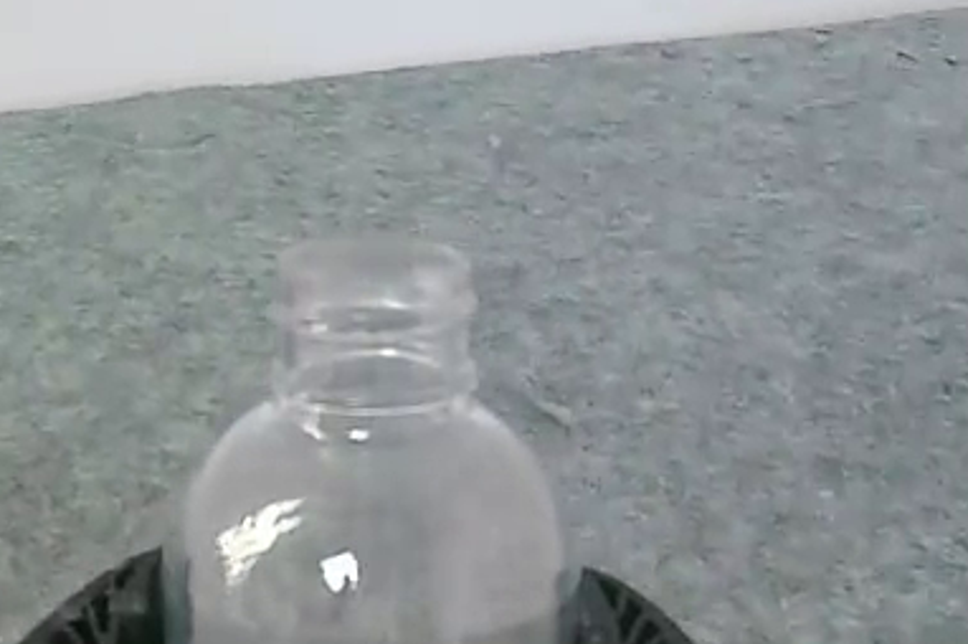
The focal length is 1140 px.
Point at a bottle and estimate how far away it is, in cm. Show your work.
Pixel: (371, 584)
Endpoints: (168, 603), (568, 603)
Apparent size = 568 - 168 = 400 px
True size ≈ 4.5 cm
Depth = focal length · true size / apparent size = 1140 · 4.5 / 400 = 12.8 cm
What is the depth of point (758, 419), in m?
0.31
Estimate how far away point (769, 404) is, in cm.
31.8
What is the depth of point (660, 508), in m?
0.29
